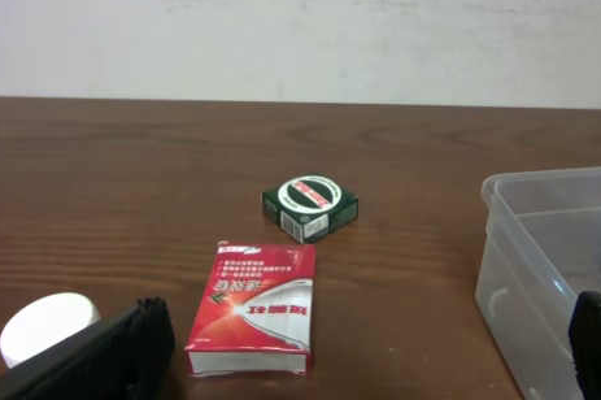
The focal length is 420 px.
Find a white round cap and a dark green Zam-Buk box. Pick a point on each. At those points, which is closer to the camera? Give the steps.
White round cap: at (62, 313), depth ~ 16.5 cm
Dark green Zam-Buk box: at (310, 205), depth ~ 36.2 cm
Comparison: 16.5 < 36.2
Closer to the camera: white round cap
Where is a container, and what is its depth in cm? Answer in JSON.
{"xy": [567, 213], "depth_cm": 30.9}
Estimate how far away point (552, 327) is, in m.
0.217
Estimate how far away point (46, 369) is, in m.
0.062
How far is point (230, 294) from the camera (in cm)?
27.1
